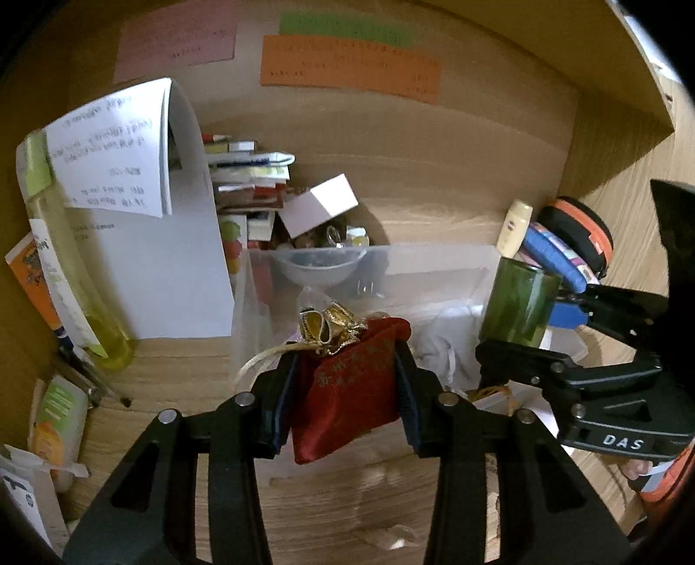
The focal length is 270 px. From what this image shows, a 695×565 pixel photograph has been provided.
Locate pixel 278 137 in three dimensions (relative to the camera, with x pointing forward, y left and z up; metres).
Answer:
(0.253, 0.074, 0.156)

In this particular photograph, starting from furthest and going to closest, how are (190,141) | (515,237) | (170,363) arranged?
(515,237) > (170,363) > (190,141)

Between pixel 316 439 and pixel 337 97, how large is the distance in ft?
0.981

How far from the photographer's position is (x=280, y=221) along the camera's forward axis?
0.803 feet

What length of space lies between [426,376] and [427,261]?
7.02 inches

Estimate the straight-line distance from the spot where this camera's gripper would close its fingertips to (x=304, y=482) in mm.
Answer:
102

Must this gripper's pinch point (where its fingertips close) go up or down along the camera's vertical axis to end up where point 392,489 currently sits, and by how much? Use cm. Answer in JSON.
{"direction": "down", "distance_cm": 10.5}

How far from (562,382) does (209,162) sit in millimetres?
266

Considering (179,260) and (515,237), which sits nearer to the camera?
(179,260)

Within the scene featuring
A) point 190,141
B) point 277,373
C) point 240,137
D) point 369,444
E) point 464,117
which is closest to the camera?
point 277,373

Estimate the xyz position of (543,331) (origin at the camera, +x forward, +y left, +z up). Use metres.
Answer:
(0.119, -0.111, -0.028)

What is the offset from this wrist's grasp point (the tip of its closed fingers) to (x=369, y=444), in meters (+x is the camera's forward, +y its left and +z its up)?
(0.033, -0.016, -0.081)

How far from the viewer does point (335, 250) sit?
223 millimetres

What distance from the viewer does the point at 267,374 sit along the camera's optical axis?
0.095 metres

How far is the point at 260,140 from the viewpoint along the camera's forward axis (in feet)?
0.816

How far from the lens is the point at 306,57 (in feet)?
0.663

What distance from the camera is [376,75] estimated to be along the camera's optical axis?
0.230 meters

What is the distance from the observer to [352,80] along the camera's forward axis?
229 mm

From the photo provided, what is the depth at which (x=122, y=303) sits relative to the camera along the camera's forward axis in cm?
18.1

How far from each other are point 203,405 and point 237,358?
93 mm

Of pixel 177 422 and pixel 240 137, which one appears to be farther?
pixel 240 137

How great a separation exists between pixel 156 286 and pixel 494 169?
1.465 feet

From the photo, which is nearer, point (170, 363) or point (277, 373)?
point (277, 373)

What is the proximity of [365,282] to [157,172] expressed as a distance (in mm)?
211

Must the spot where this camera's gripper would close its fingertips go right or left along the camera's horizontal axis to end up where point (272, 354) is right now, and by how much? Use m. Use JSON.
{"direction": "left", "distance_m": 0.033}

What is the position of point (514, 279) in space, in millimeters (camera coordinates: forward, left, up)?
(124, -91, 1)

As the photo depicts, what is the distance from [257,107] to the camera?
8.86 inches
